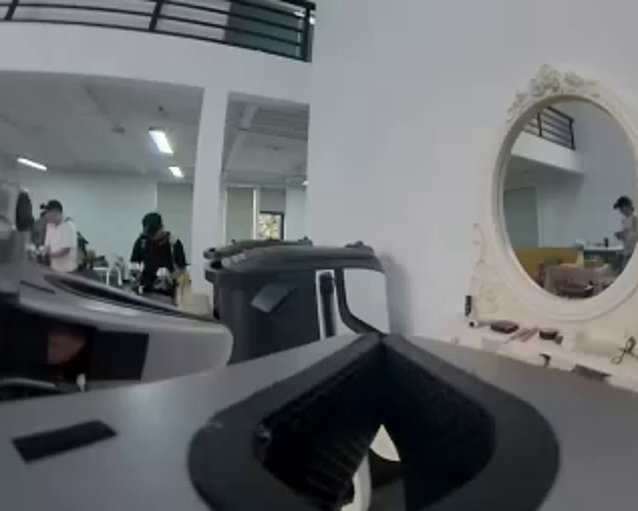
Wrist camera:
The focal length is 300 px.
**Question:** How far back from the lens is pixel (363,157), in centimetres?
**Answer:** The camera is 162.3 centimetres from pixel (363,157).

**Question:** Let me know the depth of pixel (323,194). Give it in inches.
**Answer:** About 86.3 inches from the camera.

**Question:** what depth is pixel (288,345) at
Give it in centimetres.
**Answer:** Approximately 108.5 centimetres.

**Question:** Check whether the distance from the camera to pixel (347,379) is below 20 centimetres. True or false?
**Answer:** true

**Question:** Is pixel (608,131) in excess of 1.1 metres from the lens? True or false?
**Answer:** false

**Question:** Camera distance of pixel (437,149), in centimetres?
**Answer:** It's roughly 106.4 centimetres from the lens.

